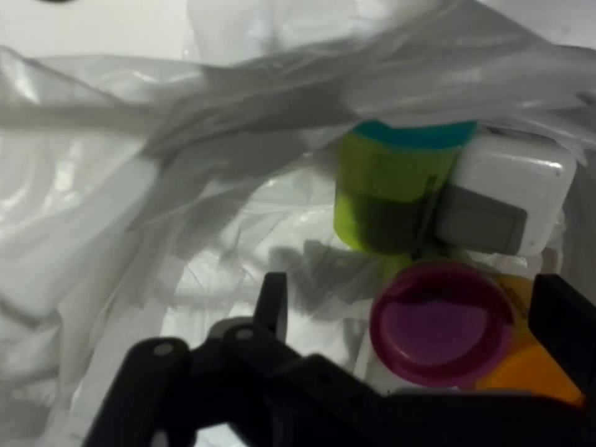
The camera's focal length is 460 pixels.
**How far away from the viewer does pixel column 319, row 186 sit?**
approximately 0.191 metres

**I'd like the distance from the camera to the white box near column 522, row 174.**
approximately 0.160 metres

**For this image, determine the depth of the orange-lidded cup near column 522, row 376.**
approximately 0.164 metres

**Could you estimate how far the pink-lidded cup near column 441, row 325 is from the camera?**
approximately 0.162 metres

**Out of pixel column 275, row 238 and the green tub near column 388, row 180, which one is the farther away?**
pixel column 275, row 238

**Is pixel column 326, row 202 farther from the camera than pixel column 463, row 95, or is it the other way around?**
pixel column 326, row 202

**Depth to pixel column 492, row 113, please.**
approximately 0.100 metres

**dist the green tub near column 388, row 180 to pixel column 319, row 186?**
approximately 0.044 metres

